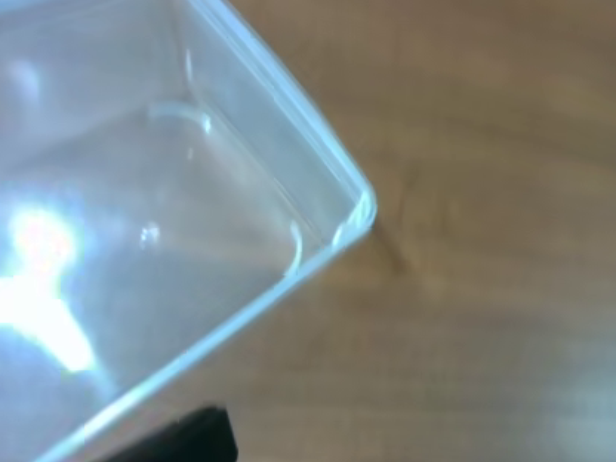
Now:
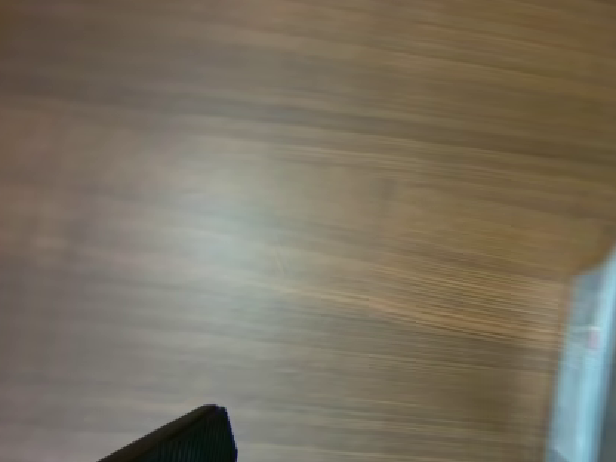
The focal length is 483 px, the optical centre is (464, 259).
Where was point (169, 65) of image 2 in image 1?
out of view
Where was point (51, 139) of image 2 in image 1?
out of view
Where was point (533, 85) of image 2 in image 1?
[334, 41]
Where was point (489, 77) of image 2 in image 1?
[288, 29]
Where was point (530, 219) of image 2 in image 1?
hidden
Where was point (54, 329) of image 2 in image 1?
out of view
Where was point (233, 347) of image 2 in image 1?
out of view
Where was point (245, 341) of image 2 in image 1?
out of view
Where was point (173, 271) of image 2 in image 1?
out of view
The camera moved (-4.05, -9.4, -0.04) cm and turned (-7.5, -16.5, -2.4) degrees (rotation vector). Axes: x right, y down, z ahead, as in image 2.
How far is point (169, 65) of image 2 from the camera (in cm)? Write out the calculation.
Same point in image 1: out of view, so can't triangulate
Depth ≈ 35.1 cm
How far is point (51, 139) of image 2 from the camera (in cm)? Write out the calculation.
Same point in image 1: out of view, so can't triangulate
Depth ≈ 33.5 cm
